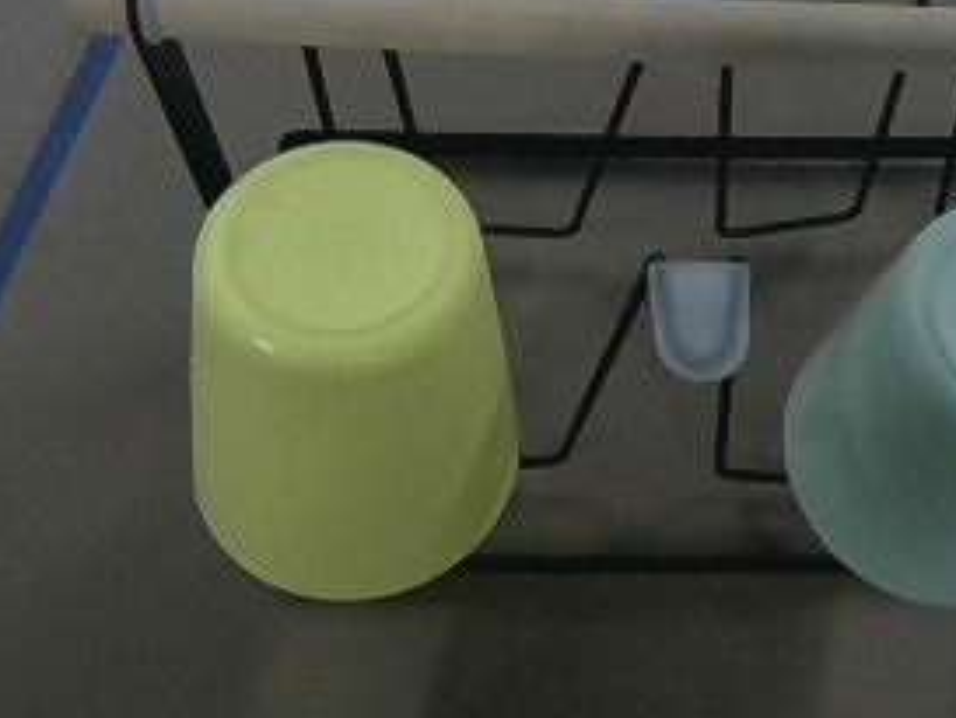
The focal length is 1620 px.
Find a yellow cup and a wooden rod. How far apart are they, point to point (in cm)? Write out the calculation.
Yellow cup: at (351, 369), depth ≈ 31.8 cm
Wooden rod: at (194, 8), depth ≈ 33.1 cm
Gap in the image plane ≈ 8.0 cm
Depth gap = 33.1 − 31.8 = 1.3 cm
Total distance = √(gap in the image plane² + depth gap²) = √(8.0² + 1.3²) = 8.1 cm
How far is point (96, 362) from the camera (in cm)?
48.0
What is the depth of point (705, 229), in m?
0.51
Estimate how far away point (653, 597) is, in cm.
45.6
